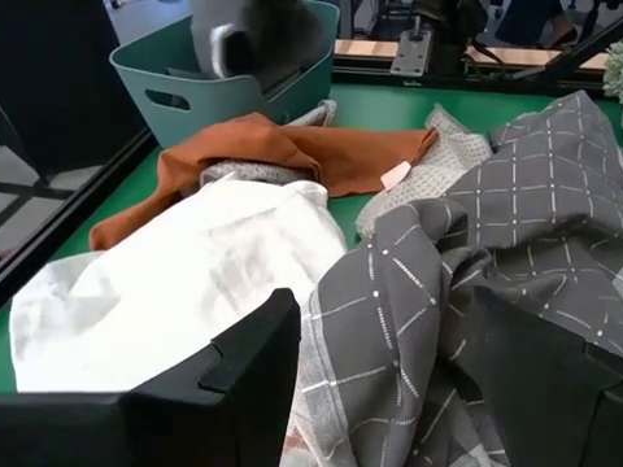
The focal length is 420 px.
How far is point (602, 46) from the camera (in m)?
0.57
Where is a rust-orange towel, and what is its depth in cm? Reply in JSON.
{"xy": [345, 155], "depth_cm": 44.7}
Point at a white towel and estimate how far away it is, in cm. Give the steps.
Position in the image: (121, 309)
Edge pixels: (14, 364), (326, 207)
Span in the image = sqrt((326 - 14)^2 + (364 - 207)^2) = 349 px
True span: about 23.1 cm
Distance = focal length * true span / span in the image = 420 * 23.1 / 349 = 27.8 cm
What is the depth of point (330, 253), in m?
0.33
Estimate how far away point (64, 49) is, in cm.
162.9
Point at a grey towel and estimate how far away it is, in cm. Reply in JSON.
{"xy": [536, 231], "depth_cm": 34.0}
